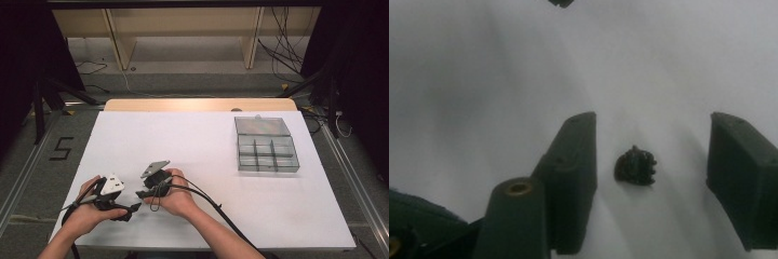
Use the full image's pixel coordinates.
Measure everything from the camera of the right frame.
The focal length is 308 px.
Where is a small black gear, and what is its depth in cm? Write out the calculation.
Pixel: (636, 165)
Edges: (616, 164), (653, 166)
Apparent size = sqrt((653 - 616)**2 + (166 - 164)**2) = 37 px
True size ~ 1.4 cm
Depth = focal length * true size / apparent size = 308 * 1.4 / 37 = 11.7 cm
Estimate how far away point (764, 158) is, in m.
0.07
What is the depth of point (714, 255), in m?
0.10
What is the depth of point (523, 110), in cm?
14.3
